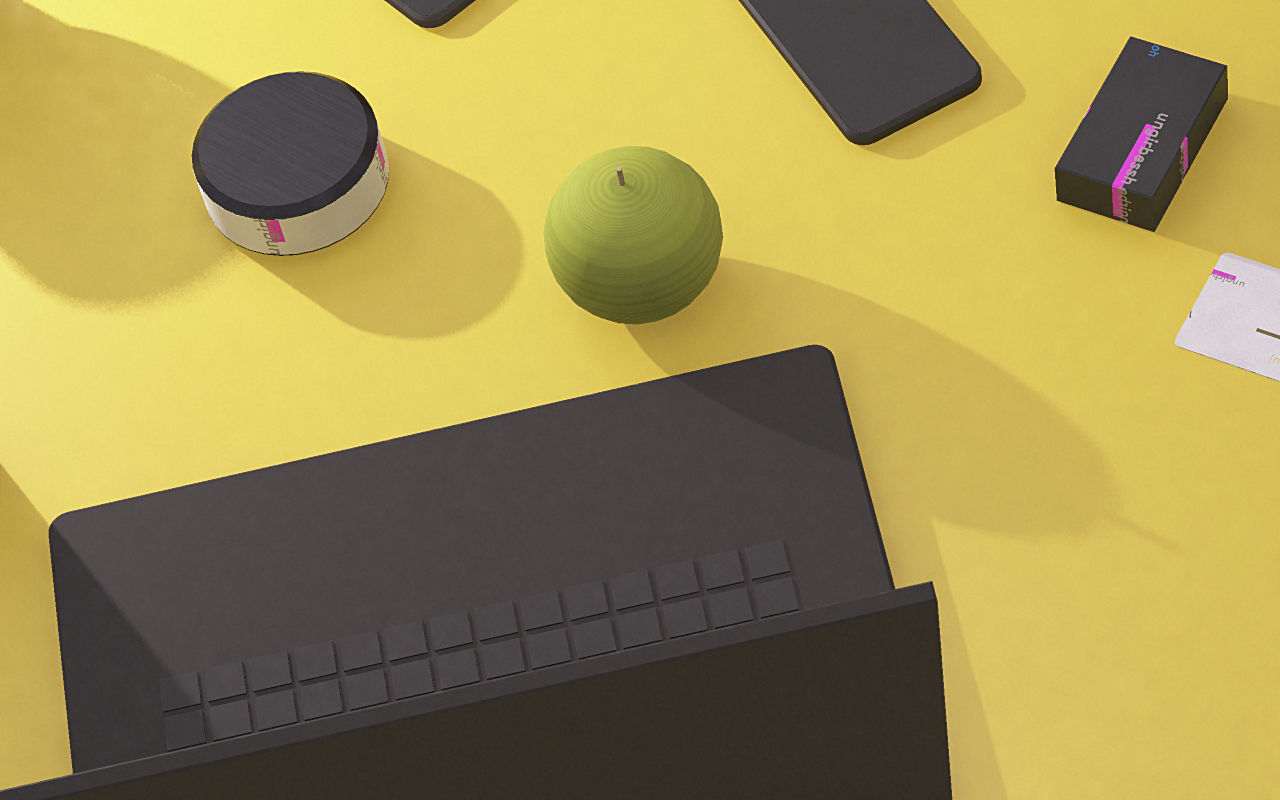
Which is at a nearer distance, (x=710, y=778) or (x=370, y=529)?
(x=710, y=778)

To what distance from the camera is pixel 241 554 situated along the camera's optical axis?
158.3cm

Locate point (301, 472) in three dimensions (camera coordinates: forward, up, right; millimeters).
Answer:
(1604, -31, -144)

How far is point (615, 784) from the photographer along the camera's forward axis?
137.7cm

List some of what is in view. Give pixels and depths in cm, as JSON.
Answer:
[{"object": "can", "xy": [290, 163], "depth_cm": 167.5}, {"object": "box", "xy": [1141, 133], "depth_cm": 163.4}]

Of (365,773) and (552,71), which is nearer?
(365,773)

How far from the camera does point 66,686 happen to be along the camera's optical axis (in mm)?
1557

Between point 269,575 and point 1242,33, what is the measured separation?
50.1cm

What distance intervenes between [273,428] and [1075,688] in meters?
0.372

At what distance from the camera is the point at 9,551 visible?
1615 mm

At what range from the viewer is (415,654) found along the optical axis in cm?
154.2

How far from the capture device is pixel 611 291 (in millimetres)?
1597

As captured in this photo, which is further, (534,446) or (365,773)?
(534,446)

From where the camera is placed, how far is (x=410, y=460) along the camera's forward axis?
1.600m

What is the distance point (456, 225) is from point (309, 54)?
0.131 metres

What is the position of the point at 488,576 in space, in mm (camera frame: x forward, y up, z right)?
(1561, -73, -63)

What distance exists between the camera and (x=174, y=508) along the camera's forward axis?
1.602 meters

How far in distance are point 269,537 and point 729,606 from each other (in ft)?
0.659
